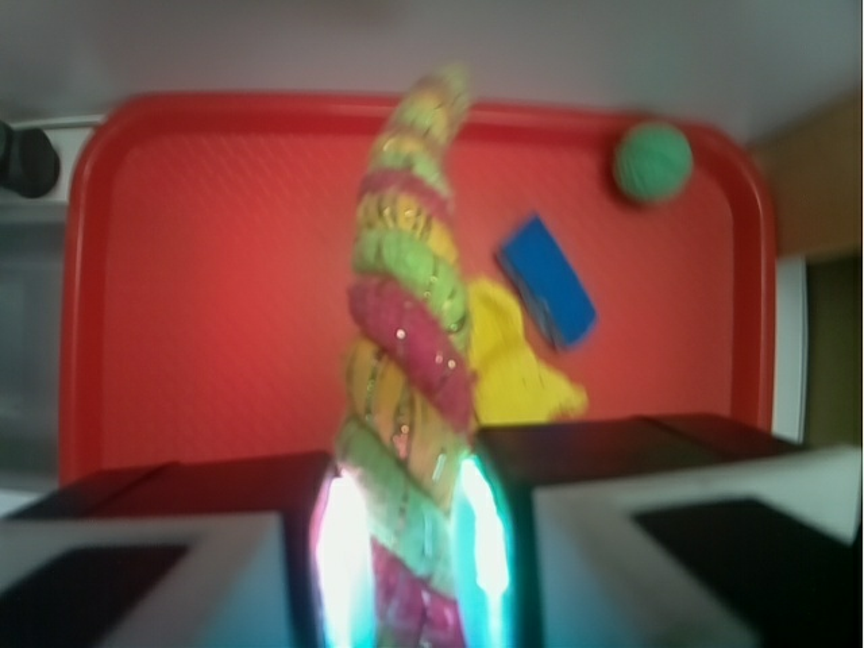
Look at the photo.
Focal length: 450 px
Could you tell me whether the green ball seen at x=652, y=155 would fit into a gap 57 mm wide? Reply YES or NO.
YES
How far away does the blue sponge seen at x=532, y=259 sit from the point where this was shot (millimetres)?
229 mm from the camera.
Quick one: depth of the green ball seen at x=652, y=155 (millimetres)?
214 mm.
